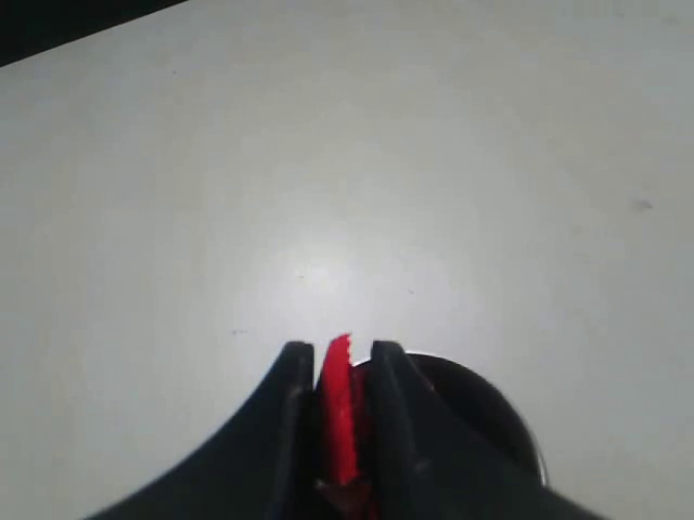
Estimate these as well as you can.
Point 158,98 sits 42 cm from the camera.
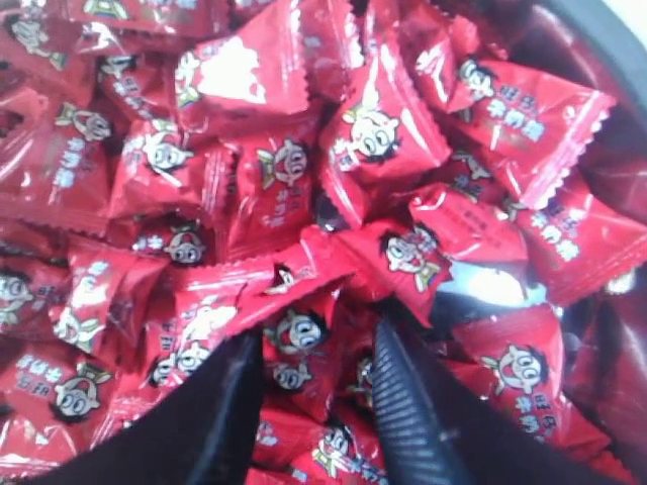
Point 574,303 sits 14 cm from the camera.
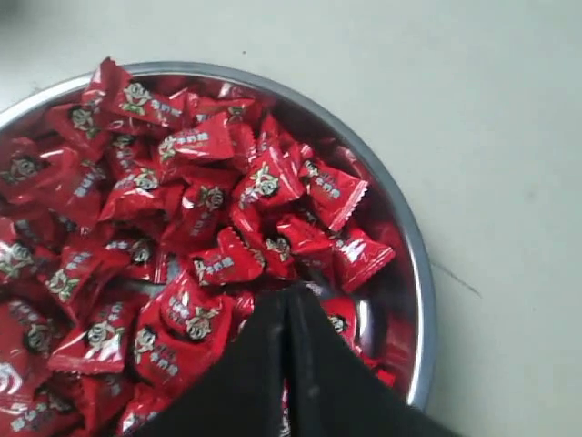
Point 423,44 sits 30 cm from the camera.
